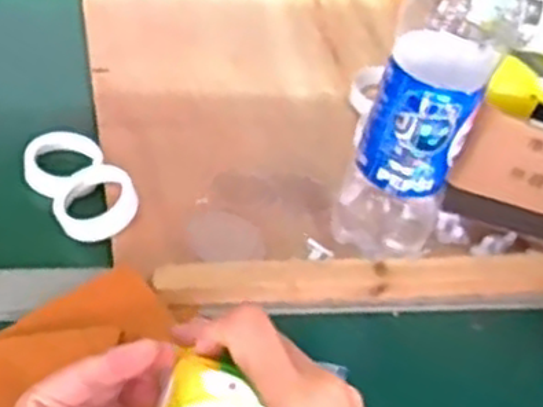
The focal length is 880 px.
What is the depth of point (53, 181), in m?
0.61
